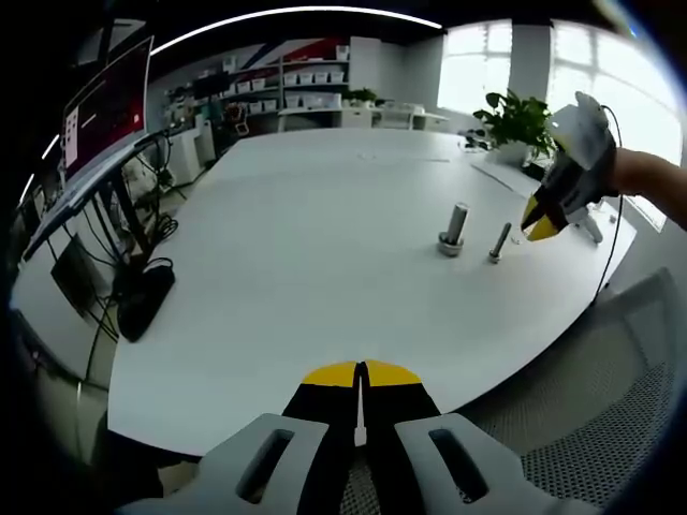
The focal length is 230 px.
The z-distance from the camera to the spot at pixel x=234, y=109 is 123.8 inches.
Weighing the white desk at pixel x=322, y=278 against the spot at pixel x=508, y=144 for camera distance, the nearer is the white desk at pixel x=322, y=278.
From where the picture was taken, the spot at pixel x=392, y=298 is about 9.0 inches away.
